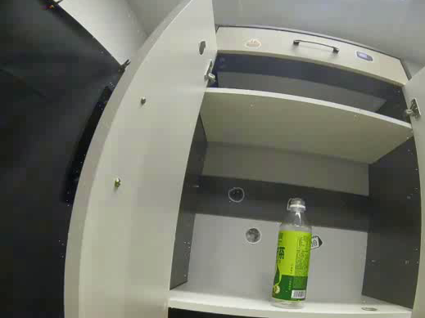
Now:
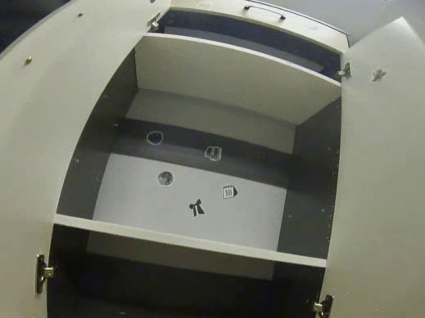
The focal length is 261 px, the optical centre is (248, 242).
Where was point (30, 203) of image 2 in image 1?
[150, 297]
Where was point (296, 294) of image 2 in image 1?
out of view
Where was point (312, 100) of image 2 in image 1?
[383, 142]
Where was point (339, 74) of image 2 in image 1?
[407, 113]
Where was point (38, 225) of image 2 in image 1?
[156, 313]
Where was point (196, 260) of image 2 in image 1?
hidden
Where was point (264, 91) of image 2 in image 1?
[336, 138]
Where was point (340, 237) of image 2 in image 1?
[424, 292]
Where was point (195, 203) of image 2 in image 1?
hidden
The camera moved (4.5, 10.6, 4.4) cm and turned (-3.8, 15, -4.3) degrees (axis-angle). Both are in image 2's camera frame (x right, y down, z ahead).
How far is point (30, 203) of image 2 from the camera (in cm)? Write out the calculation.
In image 1: (150, 297)
Lens distortion: too large to triangulate
Depth ≈ 21.7 cm
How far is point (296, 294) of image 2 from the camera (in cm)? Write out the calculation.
In image 1: out of view, so can't triangulate
Depth ≈ 53.7 cm
